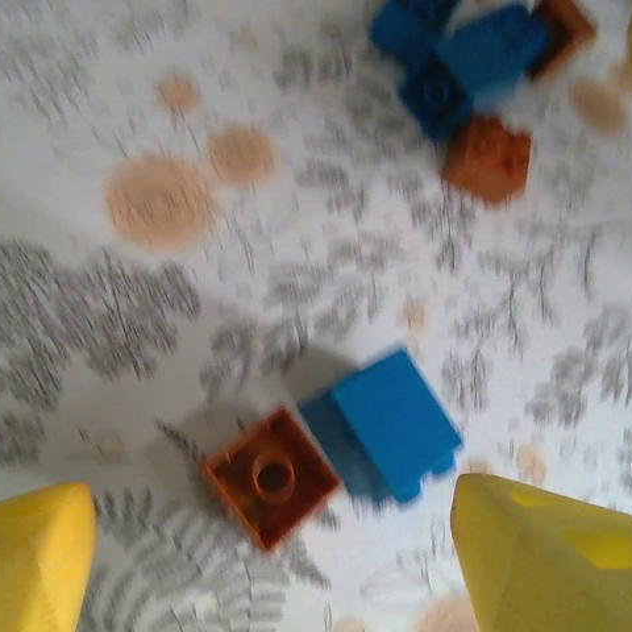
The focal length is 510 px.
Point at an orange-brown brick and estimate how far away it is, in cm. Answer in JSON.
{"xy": [489, 157], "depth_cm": 22.3}
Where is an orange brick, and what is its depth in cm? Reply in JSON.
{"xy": [273, 477], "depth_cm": 15.7}
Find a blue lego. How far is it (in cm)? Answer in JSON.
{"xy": [383, 431], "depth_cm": 15.7}
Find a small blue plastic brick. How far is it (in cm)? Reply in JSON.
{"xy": [407, 26], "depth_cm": 24.2}
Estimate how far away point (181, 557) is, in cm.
15.9
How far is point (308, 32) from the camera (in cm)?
24.9
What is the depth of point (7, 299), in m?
0.171
